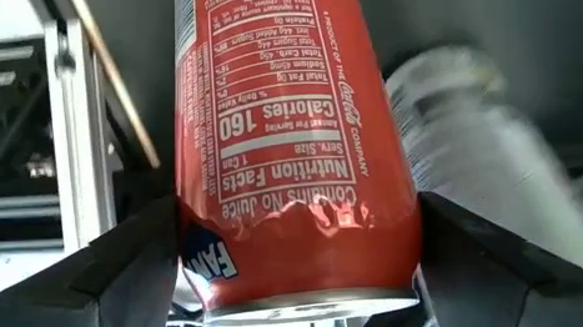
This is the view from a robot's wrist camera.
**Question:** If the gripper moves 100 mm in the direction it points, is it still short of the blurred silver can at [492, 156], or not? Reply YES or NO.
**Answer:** NO.

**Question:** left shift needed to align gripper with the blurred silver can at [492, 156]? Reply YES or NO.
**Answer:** NO.

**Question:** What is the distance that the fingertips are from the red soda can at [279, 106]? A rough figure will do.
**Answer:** ~3 cm.

